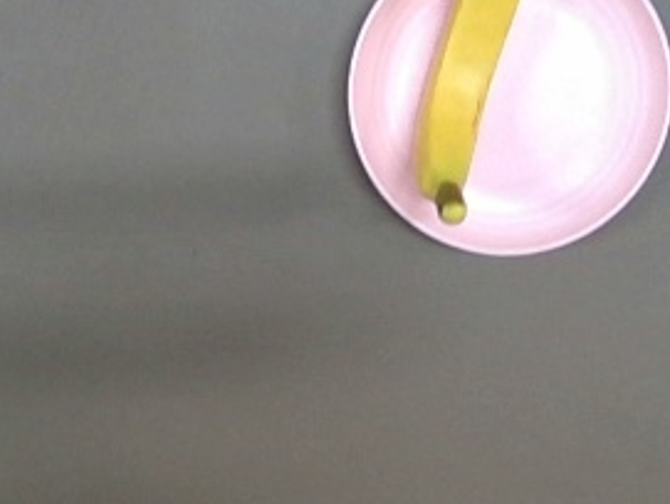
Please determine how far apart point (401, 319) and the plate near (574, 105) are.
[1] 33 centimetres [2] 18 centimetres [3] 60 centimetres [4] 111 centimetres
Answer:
[2]
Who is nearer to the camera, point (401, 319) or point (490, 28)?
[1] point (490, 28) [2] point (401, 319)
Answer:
[1]
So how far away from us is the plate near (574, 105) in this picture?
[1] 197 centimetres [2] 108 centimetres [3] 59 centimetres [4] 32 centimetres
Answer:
[3]
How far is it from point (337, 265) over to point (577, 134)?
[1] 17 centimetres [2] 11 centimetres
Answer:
[1]
